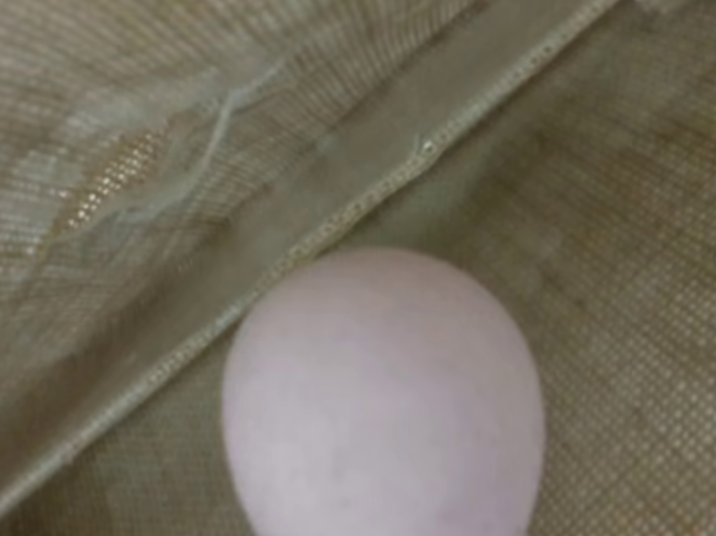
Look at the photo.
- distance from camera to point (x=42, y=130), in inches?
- Its depth is about 4.9 inches.
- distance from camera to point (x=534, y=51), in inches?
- Its depth is about 7.2 inches.
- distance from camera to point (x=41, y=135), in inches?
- Its depth is about 4.9 inches.
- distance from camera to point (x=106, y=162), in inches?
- Its depth is about 5.6 inches.
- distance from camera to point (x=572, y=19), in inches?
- Its depth is about 7.1 inches.
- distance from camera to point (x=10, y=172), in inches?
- Its depth is about 5.0 inches.
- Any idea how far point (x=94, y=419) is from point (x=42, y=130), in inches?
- Straight line: 3.6 inches.
